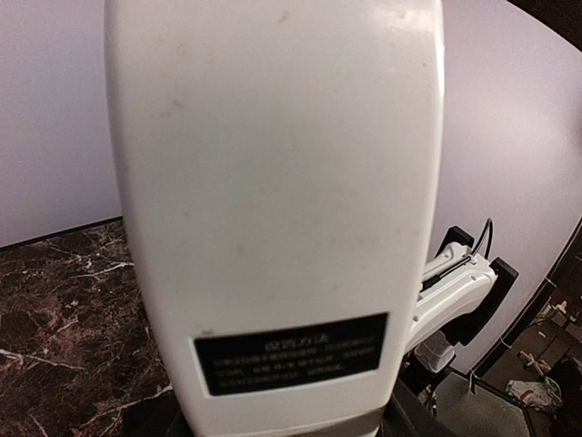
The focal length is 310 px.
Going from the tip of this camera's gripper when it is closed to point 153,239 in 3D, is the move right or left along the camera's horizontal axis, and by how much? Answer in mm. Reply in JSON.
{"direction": "left", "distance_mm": 22}

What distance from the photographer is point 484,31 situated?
1.813 ft

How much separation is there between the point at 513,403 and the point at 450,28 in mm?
1064

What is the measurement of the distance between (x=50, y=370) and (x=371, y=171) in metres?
0.448

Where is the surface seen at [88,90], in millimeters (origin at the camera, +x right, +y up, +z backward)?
(-352, 233, -456)

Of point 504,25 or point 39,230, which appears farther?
point 504,25

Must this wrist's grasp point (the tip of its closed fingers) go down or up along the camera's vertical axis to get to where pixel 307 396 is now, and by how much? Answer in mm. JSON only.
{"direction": "up", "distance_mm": 17}

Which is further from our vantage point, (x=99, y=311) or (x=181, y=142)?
(x=99, y=311)

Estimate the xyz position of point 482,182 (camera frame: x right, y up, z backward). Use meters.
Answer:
(0.473, 0.088, -0.636)

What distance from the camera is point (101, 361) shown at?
352mm

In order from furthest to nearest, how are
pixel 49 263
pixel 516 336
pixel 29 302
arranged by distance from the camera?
1. pixel 516 336
2. pixel 49 263
3. pixel 29 302

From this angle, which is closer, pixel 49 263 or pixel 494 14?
pixel 49 263

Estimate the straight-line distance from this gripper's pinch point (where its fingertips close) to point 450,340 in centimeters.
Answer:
30.6

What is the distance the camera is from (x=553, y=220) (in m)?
0.573

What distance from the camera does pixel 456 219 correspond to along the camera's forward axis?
26.56 inches

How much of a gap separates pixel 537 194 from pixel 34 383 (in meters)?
1.016

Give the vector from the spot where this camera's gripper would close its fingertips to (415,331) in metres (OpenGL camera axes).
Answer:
(0.089, -0.024, -0.102)

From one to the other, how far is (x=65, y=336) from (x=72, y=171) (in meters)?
0.324

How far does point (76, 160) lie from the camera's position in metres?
0.513

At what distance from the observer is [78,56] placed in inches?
15.64

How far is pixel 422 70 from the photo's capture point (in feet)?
0.137

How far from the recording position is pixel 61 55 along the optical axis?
36.5cm

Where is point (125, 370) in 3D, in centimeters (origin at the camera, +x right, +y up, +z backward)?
(-22.1, -21.0, -36.2)

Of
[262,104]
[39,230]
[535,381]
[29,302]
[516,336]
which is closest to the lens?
[262,104]

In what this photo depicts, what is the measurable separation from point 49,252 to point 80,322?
0.175 metres

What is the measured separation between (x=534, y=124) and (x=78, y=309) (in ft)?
3.303

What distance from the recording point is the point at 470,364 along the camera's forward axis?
70.9cm
